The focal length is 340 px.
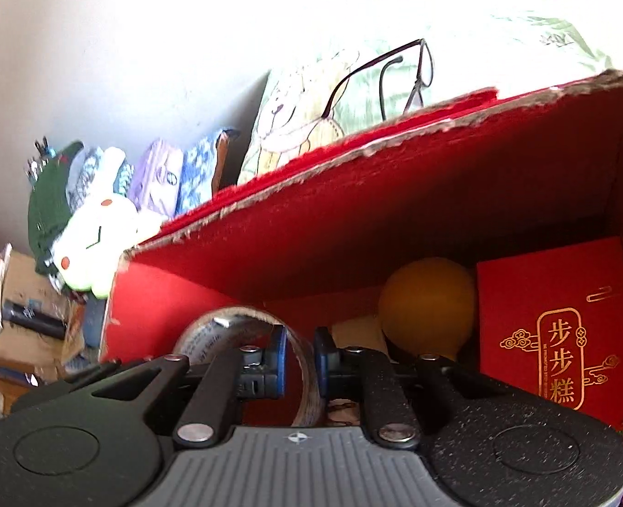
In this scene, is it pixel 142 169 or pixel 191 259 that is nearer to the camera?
pixel 191 259

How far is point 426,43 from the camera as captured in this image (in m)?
0.295

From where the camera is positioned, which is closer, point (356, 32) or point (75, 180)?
point (356, 32)

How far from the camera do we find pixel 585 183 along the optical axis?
0.346 feet

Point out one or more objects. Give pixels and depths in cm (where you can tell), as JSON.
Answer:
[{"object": "orange ball", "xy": [428, 305], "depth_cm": 15.6}, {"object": "red box", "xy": [391, 208], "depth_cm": 14.1}, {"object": "tape roll", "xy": [254, 318]}]

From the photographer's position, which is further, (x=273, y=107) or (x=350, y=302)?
(x=273, y=107)

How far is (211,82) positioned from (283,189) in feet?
1.614

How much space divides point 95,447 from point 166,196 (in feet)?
1.639

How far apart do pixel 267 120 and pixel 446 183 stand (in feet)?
1.121

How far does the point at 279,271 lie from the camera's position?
0.217m

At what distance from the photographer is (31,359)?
786 millimetres

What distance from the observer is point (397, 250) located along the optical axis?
175 mm

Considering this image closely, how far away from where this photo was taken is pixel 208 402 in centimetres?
6.5

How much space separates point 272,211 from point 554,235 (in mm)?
138

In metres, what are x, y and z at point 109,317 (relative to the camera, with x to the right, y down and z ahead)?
(-0.132, 0.042, 0.194)

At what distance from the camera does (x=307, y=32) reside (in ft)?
1.379

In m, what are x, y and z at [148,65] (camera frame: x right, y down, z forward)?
(-0.278, -0.322, 0.476)

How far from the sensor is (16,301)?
0.766 meters
